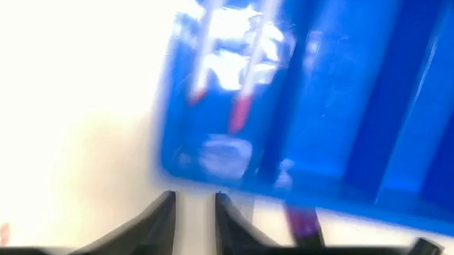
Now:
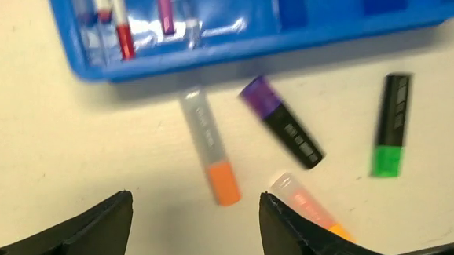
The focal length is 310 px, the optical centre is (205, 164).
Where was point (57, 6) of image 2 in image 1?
[165, 113]
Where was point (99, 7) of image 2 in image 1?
[194, 91]
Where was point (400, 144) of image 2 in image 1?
out of view
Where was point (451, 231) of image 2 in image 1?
out of view
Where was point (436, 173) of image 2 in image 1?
out of view
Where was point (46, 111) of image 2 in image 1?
[105, 153]
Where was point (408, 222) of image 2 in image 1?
out of view
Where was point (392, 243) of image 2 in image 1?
out of view
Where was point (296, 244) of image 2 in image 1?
on the gripper
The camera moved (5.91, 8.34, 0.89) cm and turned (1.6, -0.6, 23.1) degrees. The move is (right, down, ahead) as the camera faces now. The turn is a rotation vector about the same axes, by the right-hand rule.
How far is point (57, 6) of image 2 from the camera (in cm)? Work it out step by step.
Match in image 1: (165, 113)
Lens distortion: small
With the camera's turn undone = (165, 113) rotated by (-1.6, 0.6, -23.1) degrees = (153, 141)
Parallax in y = 141 - 6 = 135 px
Pixels from centre = 141 - 164 = -23 px
Depth = (focal length × move down - pixels from centre × move ahead) / parallax = (310 × 8.34 - (-23) × 0.89) / 135 = (2585.4 - (-20.47)) / 135 = 2605.87 / 135 = 19.3 cm
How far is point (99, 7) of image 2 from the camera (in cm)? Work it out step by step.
Match in image 1: (194, 91)
Lens distortion: small
With the camera's turn undone = (194, 91) rotated by (-1.6, 0.6, -23.1) degrees = (171, 109)
Parallax in y = 109 - 7 = 102 px
Pixels from centre = 109 - 164 = -55 px
Depth = (focal length × move down - pixels from centre × move ahead) / parallax = (310 × 8.34 - (-55) × 0.89) / 102 = (2585.4 - (-48.95)) / 102 = 2634.35 / 102 = 25.8 cm
